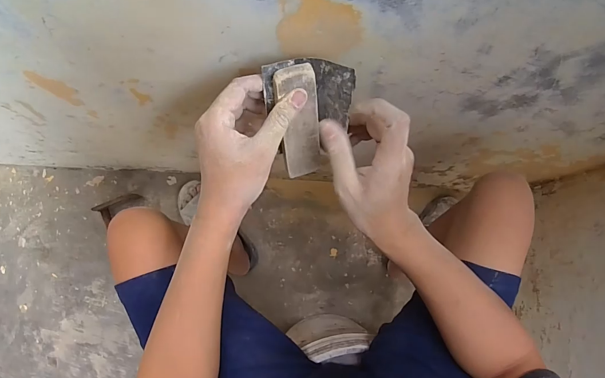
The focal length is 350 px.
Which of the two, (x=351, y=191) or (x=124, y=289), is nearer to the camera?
(x=351, y=191)

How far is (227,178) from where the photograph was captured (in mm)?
301

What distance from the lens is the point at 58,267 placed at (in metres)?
0.84

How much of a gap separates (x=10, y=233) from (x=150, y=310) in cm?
90.7

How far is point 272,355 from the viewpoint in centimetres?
42.4

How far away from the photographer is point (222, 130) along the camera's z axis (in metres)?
0.30

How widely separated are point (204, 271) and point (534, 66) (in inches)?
15.09

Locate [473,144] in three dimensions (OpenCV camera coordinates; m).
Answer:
(0.285, -0.076, 0.535)

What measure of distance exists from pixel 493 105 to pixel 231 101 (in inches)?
12.33

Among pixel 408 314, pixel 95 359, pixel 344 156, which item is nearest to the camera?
pixel 344 156

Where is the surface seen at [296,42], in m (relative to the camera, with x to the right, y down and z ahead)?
(-0.004, -0.135, 0.304)

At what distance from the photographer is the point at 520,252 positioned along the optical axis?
0.40 m

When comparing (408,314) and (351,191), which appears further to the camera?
(408,314)

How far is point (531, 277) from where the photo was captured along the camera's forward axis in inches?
28.34

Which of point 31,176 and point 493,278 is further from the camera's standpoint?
point 31,176

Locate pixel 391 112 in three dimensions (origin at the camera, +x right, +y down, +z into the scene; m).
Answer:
(0.075, -0.064, 0.287)

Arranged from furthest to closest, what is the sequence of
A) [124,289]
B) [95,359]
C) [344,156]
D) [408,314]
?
1. [95,359]
2. [408,314]
3. [124,289]
4. [344,156]

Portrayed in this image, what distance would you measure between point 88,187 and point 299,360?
2.610 ft

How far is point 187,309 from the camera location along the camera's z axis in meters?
0.31

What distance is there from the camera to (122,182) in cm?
89.0

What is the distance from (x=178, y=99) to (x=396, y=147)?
303 millimetres

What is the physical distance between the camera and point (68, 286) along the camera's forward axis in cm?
84.2

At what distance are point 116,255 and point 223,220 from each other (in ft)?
0.53
